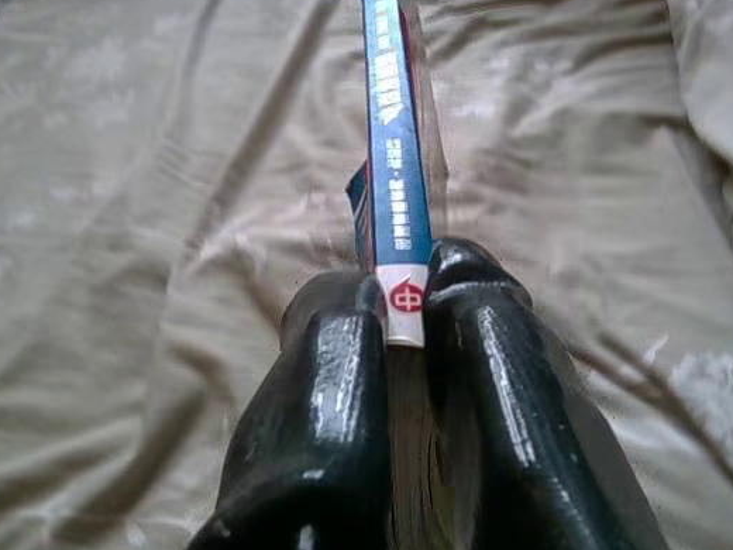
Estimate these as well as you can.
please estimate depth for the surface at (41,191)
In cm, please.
52.3cm
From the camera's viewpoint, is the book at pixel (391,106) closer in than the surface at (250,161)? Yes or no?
yes
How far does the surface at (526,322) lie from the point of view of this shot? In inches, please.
2.7in
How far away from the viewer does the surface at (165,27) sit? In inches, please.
27.1in
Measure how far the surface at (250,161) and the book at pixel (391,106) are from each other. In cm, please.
40.9cm
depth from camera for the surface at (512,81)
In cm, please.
53.4cm
